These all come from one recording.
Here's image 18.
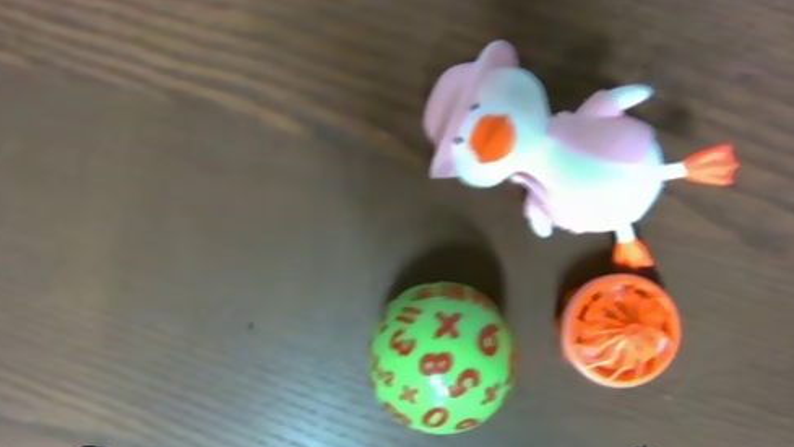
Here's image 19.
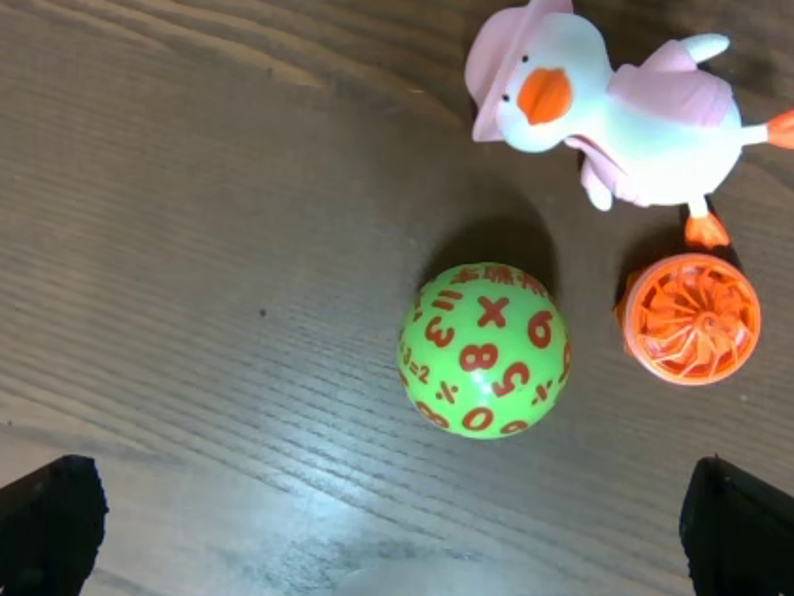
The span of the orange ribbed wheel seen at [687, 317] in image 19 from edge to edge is 53 millimetres.
